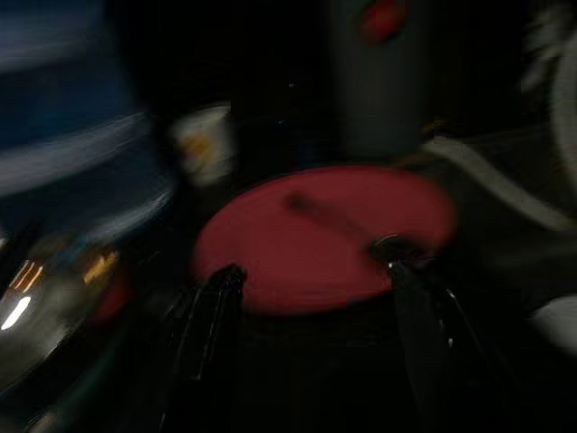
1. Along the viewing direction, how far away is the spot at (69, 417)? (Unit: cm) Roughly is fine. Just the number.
18
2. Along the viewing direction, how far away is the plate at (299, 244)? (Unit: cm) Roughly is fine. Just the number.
33
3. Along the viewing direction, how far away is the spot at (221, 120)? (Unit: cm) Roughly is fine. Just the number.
50
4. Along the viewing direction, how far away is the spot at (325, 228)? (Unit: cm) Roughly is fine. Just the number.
34
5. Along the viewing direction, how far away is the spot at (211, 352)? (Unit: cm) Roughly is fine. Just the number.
7
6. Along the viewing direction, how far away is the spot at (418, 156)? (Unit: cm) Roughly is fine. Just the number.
49
